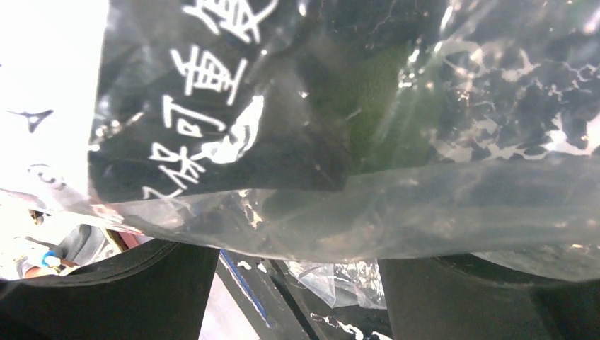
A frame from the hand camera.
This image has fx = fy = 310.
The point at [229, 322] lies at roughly 47 centimetres from the camera.
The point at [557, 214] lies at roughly 11 centimetres from the camera.
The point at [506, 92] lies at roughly 11 centimetres from the camera.
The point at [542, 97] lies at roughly 10 centimetres from the camera.
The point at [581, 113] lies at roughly 9 centimetres from the camera.
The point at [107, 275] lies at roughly 7 centimetres from the camera.
